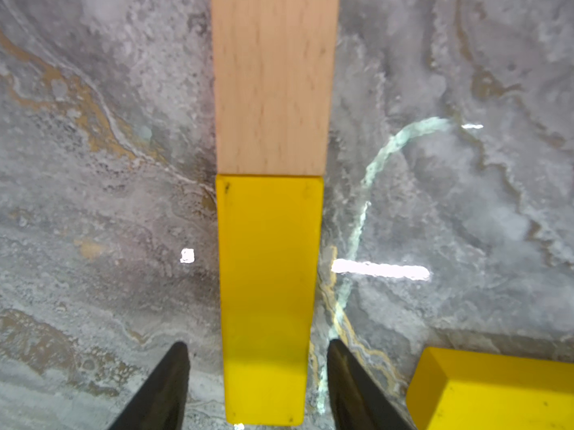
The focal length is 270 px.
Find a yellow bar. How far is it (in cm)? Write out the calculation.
Location: (268, 297)
Edge pixels: (220, 299), (313, 302)
Apparent size = √((313 - 220)² + (302 - 299)²) = 93 px
Real size ≈ 2.9 cm
Depth = focal length × real size / apparent size = 270 × 2.9 / 93 = 8.4 cm
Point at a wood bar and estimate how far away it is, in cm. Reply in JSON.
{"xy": [275, 65], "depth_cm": 6.5}
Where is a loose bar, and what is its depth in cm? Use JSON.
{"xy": [528, 397], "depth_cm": 9.5}
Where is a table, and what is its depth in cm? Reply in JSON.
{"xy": [503, 86], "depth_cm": 7.9}
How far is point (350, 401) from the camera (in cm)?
7.3
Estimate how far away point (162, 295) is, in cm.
10.4
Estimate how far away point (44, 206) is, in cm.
9.3
